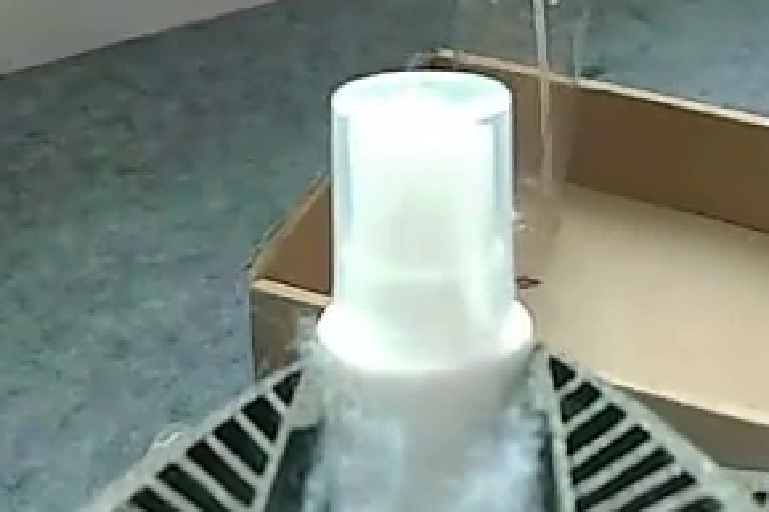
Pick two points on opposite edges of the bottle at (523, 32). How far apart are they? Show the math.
Actual size ~ 4.2 cm
Opposite edges: (453, 24), (582, 40)
Size in pixels = sqrt((582 - 453)**2 + (40 - 24)**2) = 130 px
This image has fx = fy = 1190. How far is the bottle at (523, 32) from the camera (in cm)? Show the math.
Distance from the camera = focal length * actual size / size in pixels = 1190 * 4.2 / 130 = 38.4 cm
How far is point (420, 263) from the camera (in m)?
0.117
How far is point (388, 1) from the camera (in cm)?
57.5
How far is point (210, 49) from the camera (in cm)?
52.6
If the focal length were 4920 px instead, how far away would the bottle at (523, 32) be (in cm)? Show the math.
Distance from the camera = focal length * actual size / size in pixels = 4920 * 4.2 / 130 = 159.0 cm
